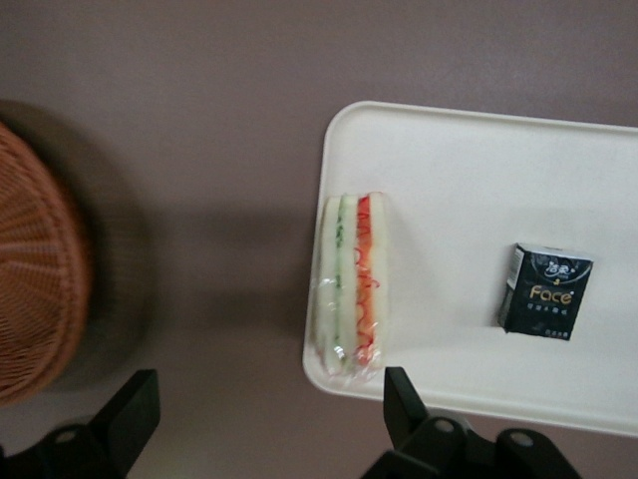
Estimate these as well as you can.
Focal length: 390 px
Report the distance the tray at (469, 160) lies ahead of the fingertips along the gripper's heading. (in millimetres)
The fingertips would come level with the tray at (469, 160) after a forward move of 171 millimetres.
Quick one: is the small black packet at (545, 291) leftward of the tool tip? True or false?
False.
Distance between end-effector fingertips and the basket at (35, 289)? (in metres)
Measured from the fingertips, the basket at (35, 289) is 0.332 metres away.
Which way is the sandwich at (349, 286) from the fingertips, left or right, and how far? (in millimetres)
The TCP must translate sideways to align with the sandwich at (349, 286), by 35 millimetres to the right.
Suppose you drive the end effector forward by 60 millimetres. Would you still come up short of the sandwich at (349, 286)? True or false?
True.
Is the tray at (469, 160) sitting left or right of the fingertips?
In the photo, the tray at (469, 160) is found to the right of the gripper.
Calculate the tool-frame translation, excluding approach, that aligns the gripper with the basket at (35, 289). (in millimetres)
The in-plane displacement from the gripper axis to the basket at (35, 289) amounts to 260 millimetres to the left and 25 millimetres down.
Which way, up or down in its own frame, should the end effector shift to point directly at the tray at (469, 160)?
In the gripper frame, the vertical direction toward the tray at (469, 160) is up.
